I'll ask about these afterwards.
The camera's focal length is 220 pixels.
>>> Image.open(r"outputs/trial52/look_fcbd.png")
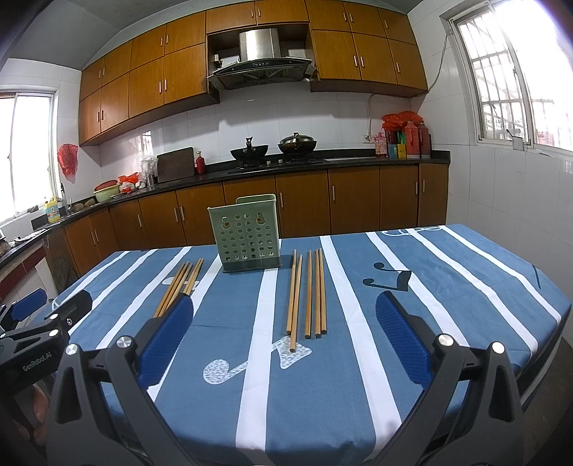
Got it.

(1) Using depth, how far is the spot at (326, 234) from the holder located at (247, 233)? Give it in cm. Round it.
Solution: 132 cm or so.
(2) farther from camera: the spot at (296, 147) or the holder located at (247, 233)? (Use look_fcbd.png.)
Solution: Farther: the spot at (296, 147)
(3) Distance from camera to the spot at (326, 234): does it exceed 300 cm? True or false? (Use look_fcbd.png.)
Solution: false
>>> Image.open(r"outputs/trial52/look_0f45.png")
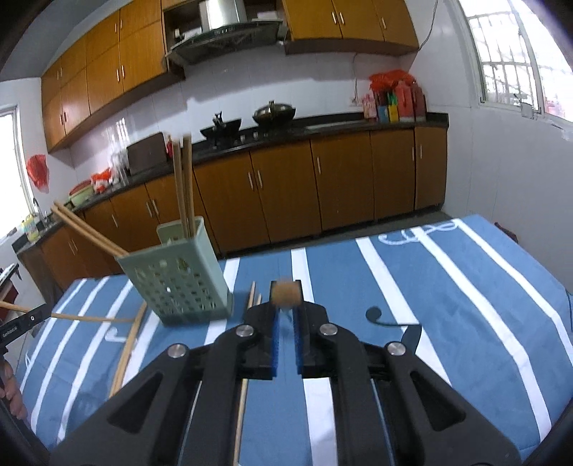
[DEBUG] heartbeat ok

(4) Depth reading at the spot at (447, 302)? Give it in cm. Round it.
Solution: Around 24 cm.
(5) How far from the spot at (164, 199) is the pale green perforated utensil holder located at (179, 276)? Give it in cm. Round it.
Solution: Estimated: 131 cm.
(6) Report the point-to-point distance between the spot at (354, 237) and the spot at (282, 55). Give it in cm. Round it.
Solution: Roughly 163 cm in a straight line.
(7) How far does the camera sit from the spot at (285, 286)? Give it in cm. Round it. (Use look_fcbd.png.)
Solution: Maybe 39 cm.
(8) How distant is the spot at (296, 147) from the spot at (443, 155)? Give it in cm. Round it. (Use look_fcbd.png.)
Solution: Approximately 137 cm.
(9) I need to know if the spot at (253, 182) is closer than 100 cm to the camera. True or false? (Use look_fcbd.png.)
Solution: false
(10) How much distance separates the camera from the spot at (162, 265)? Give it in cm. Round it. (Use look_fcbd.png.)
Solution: That's 51 cm.
